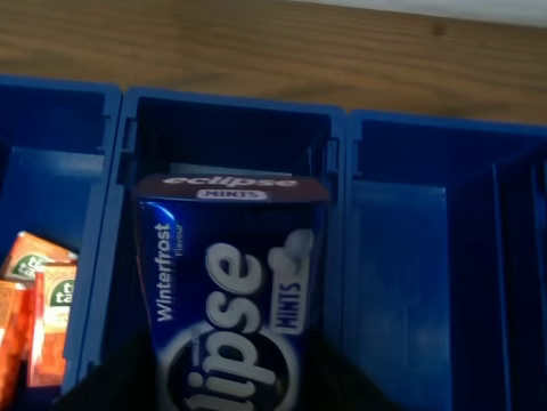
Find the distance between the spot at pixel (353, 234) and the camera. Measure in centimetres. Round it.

15 cm

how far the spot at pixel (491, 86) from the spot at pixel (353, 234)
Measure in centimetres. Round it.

20 cm

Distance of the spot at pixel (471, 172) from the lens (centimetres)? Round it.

22 cm

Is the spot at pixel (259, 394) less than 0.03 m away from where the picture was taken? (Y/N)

N

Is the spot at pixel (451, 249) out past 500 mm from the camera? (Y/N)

N

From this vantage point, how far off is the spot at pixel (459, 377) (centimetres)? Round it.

8 cm

